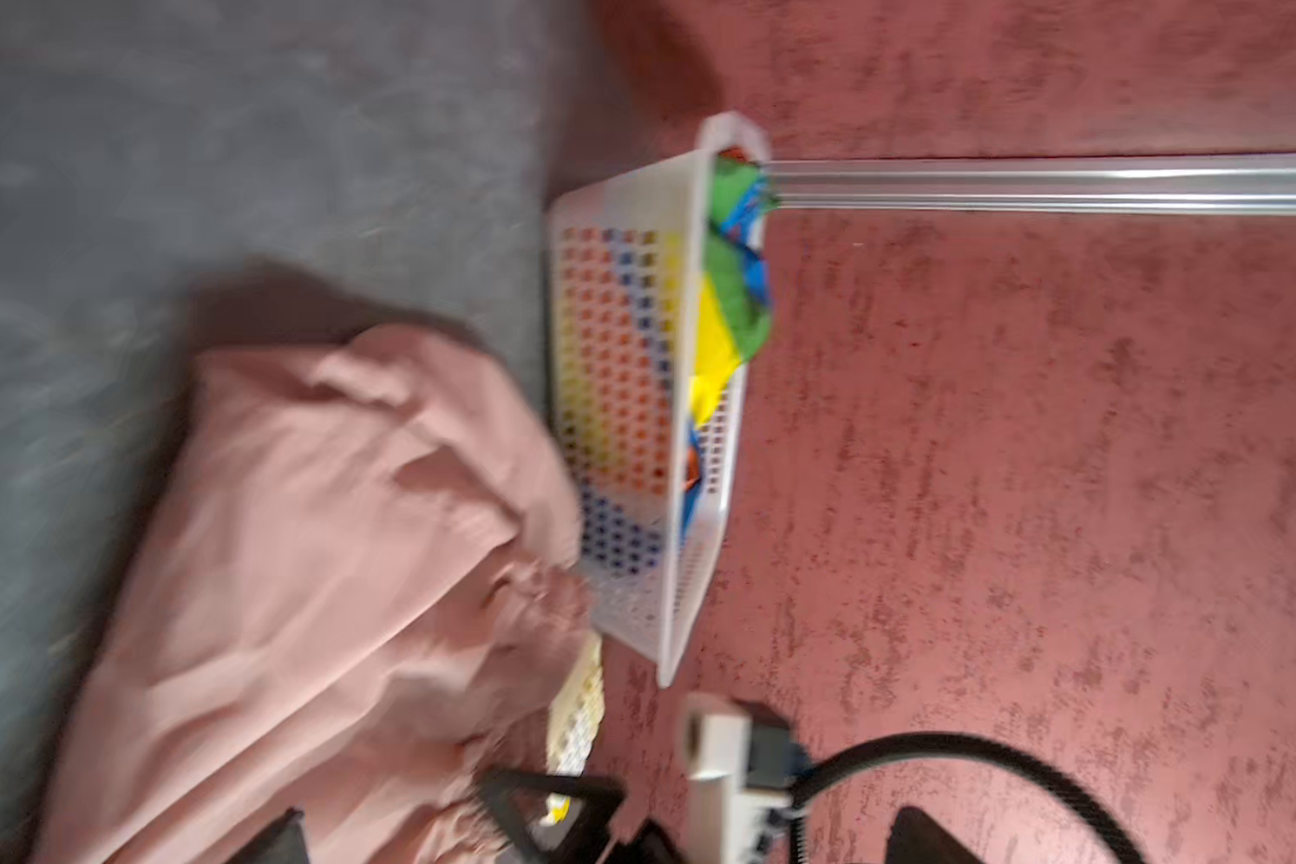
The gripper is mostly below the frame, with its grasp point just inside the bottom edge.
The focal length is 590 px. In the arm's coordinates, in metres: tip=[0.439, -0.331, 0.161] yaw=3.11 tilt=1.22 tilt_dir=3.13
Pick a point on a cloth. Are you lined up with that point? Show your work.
Cloth: pixel (352, 616)
Going straight down, the gripper lands at: (1, 642)
Offset right in the image ~ 0.068 m
Offset up in the image ~ -0.029 m (as if seen from straight overhead; perspective puts the point's pixel above the landing spot)
Image right, in the arm's axes = (cos(yaw), sin(yaw)) = (cos(3.11), sin(3.11)) = (-1.000, 0.032)
Image up, in the arm's axes = (-sin(yaw), cos(yaw)) = (-0.032, -1.000)
Move = offset right * image right + offset up * image up = 0.068 * (-1.000, 0.032) + (-0.029) * (-0.032, -1.000) = (-0.067, 0.031) m
Target = tip + move = (0.439, -0.331) + (-0.067, 0.031) = (0.372, -0.300) m
Length of the move = sqrt((-0.067)**2 + 0.031**2) = 0.074 m
Lined up (within 0.02 m)? 0.074 >= 0.02, so no
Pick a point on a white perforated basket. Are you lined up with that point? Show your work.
White perforated basket: pixel (624, 229)
Going straight down, the gripper lands at: (1, 642)
Offset right in the image ~ 0.285 m
Offset up in the image ~ 0.077 m
Image right, in the arm's axes = (cos(yaw), sin(yaw)) = (cos(3.11), sin(3.11)) = (-1.000, 0.032)
Image up, in the arm's axes = (-sin(yaw), cos(yaw)) = (-0.032, -1.000)
Move = offset right * image right + offset up * image up = 0.285 * (-1.000, 0.032) + 0.077 * (-0.032, -1.000) = (-0.287, -0.068) m
Target = tip + move = (0.439, -0.331) + (-0.287, -0.068) = (0.152, -0.399) m
Length of the move = sqrt((-0.287)**2 + (-0.068)**2) = 0.295 m
Lined up (within 0.02 m)? 0.295 >= 0.02, so no
